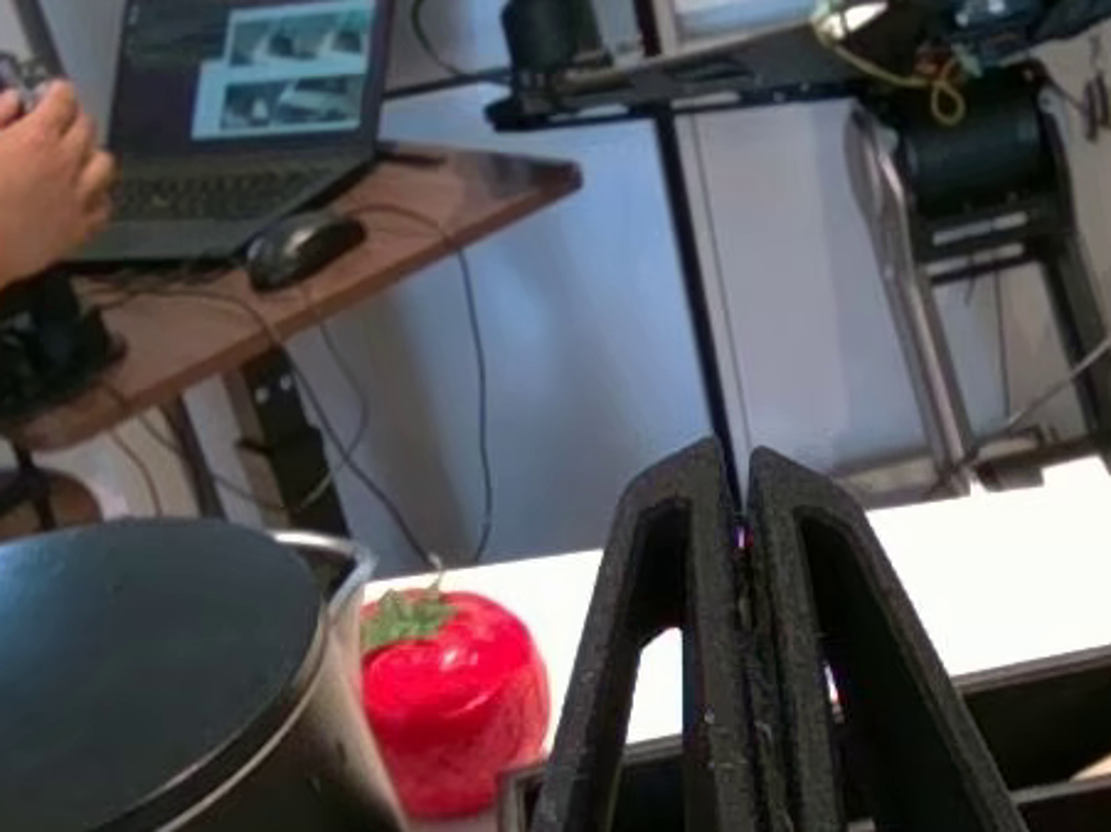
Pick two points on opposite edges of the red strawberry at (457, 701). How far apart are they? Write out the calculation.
True size ≈ 7.6 cm
Edges: (442, 592), (474, 814)
Size in the image = √((474 - 442)² + (814 - 592)²) = 224 px
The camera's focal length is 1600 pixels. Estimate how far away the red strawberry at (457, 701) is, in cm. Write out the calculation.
Distance from the camera = focal length × true size / size in the image = 1600 × 7.6 / 224 = 54.3 cm
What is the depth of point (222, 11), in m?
1.550
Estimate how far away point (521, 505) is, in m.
2.022
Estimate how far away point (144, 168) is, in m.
1.554
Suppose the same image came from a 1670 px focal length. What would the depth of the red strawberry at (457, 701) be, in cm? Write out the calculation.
Distance from the camera = focal length × true size / size in the image = 1670 × 7.6 / 224 = 56.7 cm
